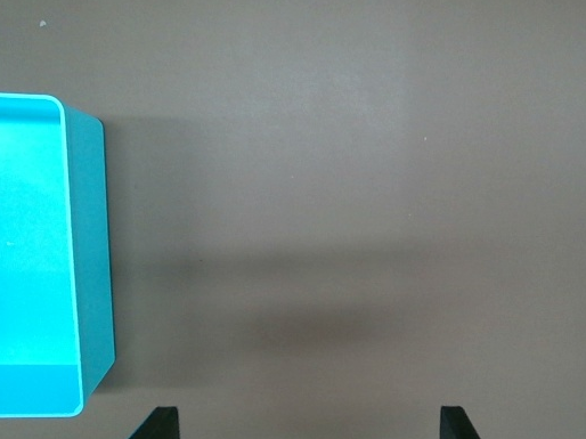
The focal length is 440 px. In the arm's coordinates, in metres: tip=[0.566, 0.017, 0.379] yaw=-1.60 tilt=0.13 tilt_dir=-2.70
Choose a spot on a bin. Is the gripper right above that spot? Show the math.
Bin: pixel (84, 253)
Where the gripper would land: (310, 233)
Gap right in the picture ≈ -0.236 m
Gap up in the picture ≈ -0.001 m
Picture right, in the arm's axes = (cos(yaw), sin(yaw)) = (cos(-1.60), sin(-1.60)) = (-0.029, -1.000)
Picture up, in the arm's axes = (-sin(yaw), cos(yaw)) = (1.000, -0.029)
Move = gap right × picture right + gap up × picture up = -0.236 × (-0.029, -1.000) + (-0.001) × (1.000, -0.029) = (0.006, 0.236) m
Goal = tip + move = (0.566, 0.017) + (0.006, 0.236) = (0.572, 0.253) m
Distance to move = √(0.006² + 0.236²) = 0.236 m
Lined up (within 0.02 m)? 0.236 ≥ 0.02, so no
